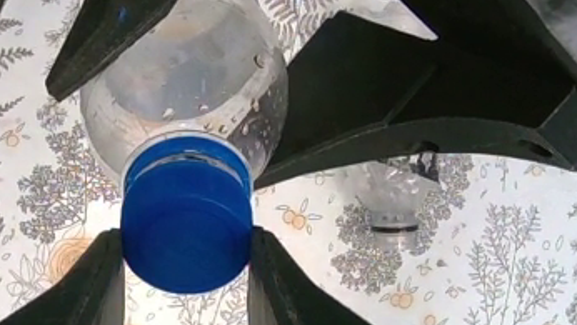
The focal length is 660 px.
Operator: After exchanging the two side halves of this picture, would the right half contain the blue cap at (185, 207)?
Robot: yes
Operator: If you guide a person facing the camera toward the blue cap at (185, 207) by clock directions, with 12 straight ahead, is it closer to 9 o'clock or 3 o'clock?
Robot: 3 o'clock
